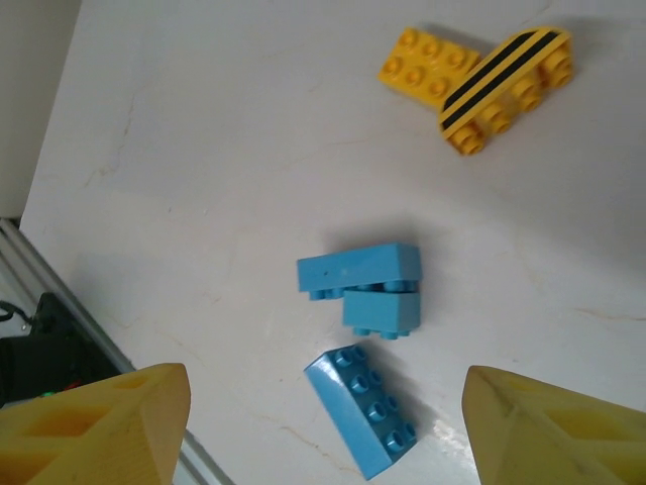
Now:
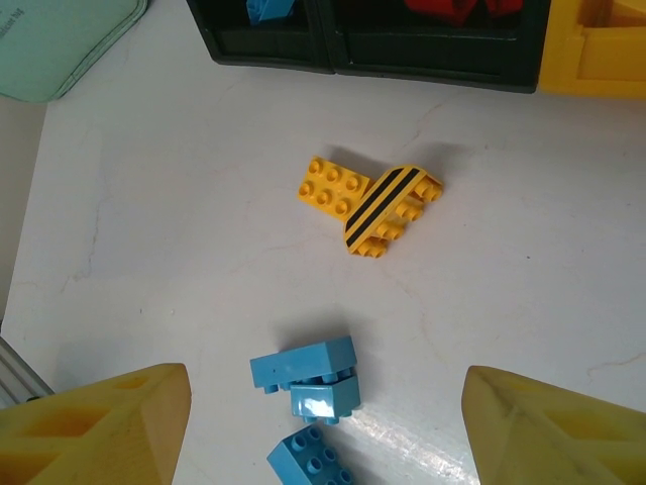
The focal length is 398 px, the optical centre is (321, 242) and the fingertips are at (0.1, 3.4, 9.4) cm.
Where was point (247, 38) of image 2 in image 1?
out of view
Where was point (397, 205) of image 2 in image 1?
[518, 81]
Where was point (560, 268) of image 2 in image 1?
out of view
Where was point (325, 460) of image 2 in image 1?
[371, 381]
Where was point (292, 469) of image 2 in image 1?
[333, 384]
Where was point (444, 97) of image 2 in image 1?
out of view
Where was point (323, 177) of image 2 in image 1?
[417, 51]
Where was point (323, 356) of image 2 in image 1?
[391, 259]
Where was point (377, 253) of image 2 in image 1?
[471, 148]
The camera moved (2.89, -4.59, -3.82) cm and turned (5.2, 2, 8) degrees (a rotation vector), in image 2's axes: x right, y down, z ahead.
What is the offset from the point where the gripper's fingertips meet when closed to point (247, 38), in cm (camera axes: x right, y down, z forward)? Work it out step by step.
In image 1: out of view, so can't triangulate
Depth by eye ≈ 28.2 cm
Right of the camera ≈ -5.2 cm
Down from the camera ≈ -14.6 cm
Offset = (right, down, depth) - fingertips = (-5.2, -14.6, 28.2) - (0.1, 3.4, 9.4) = (-5.3, -18.0, 18.8) cm
Between the fingers? no
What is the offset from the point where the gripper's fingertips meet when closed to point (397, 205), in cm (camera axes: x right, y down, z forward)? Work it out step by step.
In image 1: (518, 81)
Lens distortion: small
Without the rotation = (518, 81) rotated by (-5.2, -2, -8) degrees = (474, 100)
Disparity in y = 100 - 205 = -105 px
Pixels from centre = 100 - 242 = -142 px
Depth = (focal length × move down - pixels from centre × move ahead) / disparity = (398 × (-4.59) - (-142) × (-3.82)) / (-105) = (-1826.82 - 542.44) / (-105) = -2369.26 / (-105) = 22.6 cm
Right of the camera = (x - centre x) × depth / focal length = (397 - 321) × 22.6 / 398 = 4.3 cm
Down from the camera = (y - centre y) × depth / focal length = (205 - 242) × 22.6 / 398 = -2.1 cm
Offset = (right, down, depth) - fingertips = (4.3, -2.1, 22.6) - (0.1, 3.4, 9.4) = (4.2, -5.5, 13.2) cm
Between the fingers? no
